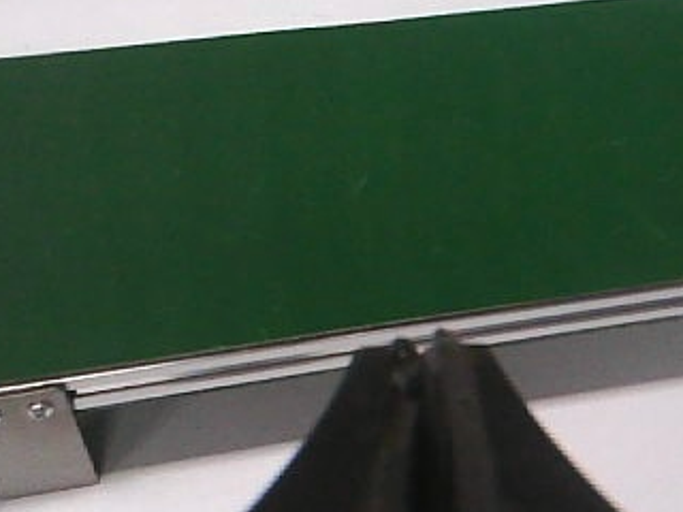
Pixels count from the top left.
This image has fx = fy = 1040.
At what distance from the camera does the belt located at <378, 182> appear?
Answer: 15 in.
At what distance from the camera does point <242, 150> appear?
Answer: 16 in.
At what distance from the camera does point <538, 178> appear?
Answer: 15 in.
At what distance from the camera does point <26, 380> appear?
Answer: 13 in.
At what distance from the camera does point <605, 363> appear?
Answer: 17 in.
At what distance from the camera does point <626, 124> appear?
Answer: 16 in.
